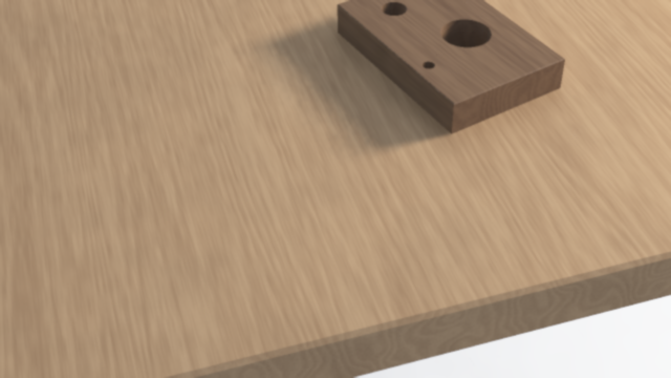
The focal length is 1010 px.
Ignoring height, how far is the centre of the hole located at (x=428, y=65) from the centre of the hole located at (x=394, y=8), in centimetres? about 5.5cm
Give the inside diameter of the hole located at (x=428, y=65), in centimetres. about 0.6cm
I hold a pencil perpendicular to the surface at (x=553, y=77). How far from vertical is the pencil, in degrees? about 90 deg
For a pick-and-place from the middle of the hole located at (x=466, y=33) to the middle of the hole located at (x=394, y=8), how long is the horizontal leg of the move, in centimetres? about 4.4cm
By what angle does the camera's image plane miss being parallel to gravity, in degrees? about 42 deg
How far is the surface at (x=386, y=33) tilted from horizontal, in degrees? about 0 deg
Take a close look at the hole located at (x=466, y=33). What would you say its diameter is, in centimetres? about 2.7cm
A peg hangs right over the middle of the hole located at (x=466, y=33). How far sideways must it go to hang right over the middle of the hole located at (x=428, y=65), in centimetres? about 3.6cm
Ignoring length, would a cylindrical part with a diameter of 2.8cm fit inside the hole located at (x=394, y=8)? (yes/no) no
